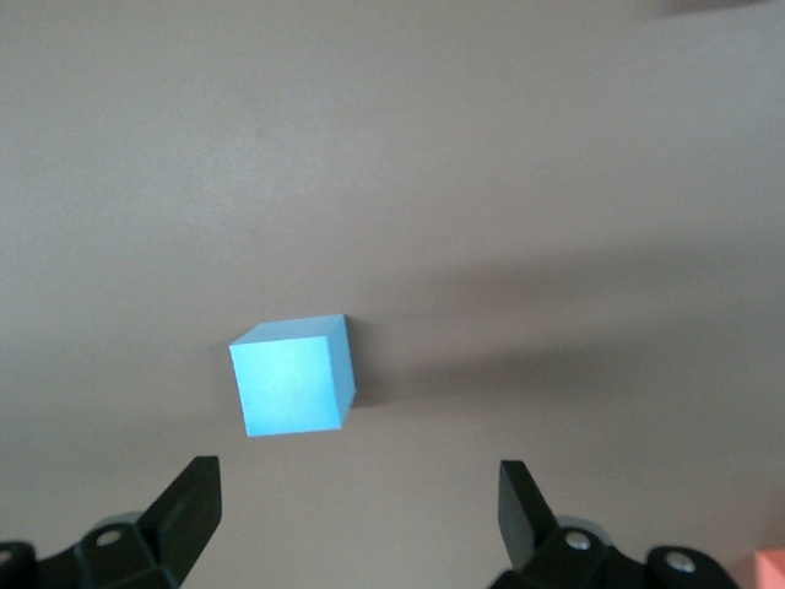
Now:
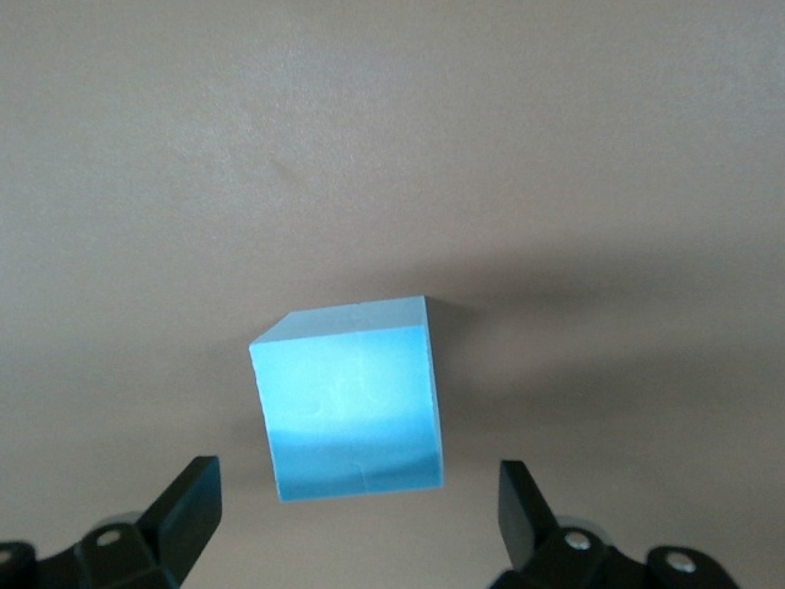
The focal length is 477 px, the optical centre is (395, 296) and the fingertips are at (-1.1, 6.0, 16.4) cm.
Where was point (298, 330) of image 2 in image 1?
[264, 336]
